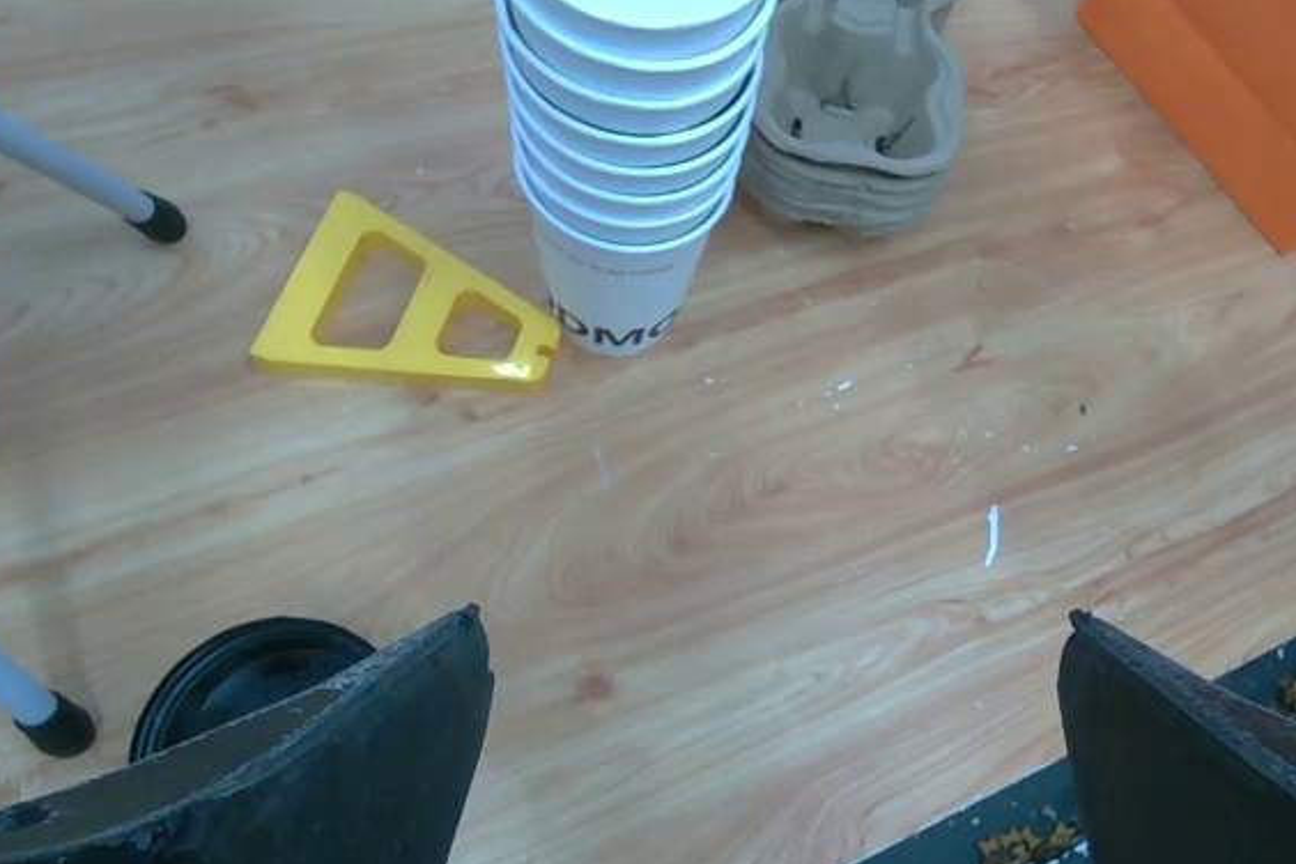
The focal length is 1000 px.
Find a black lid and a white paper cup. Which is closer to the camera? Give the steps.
Black lid: pixel (267, 658), depth ≈ 35.7 cm
White paper cup: pixel (667, 12), depth ≈ 28.6 cm
Depths: 28.6 < 35.7
Answer: white paper cup
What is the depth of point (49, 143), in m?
0.38
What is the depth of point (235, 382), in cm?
44.9
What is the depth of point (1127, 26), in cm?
61.5
